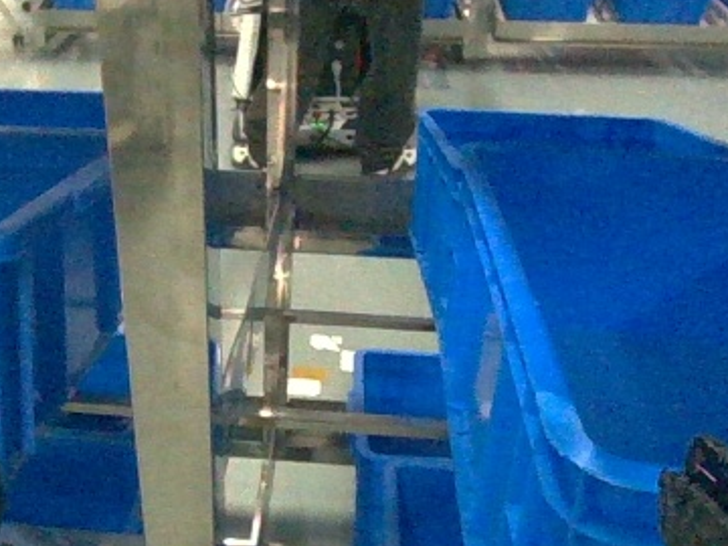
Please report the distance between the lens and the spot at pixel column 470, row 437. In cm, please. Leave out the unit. 47.9
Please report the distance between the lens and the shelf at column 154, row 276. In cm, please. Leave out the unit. 33.5
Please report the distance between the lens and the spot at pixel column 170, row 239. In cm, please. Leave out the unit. 32.7
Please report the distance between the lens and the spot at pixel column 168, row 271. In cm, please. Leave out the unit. 33.4
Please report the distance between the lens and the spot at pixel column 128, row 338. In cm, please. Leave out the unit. 35.1
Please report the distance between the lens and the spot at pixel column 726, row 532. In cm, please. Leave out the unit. 9.5
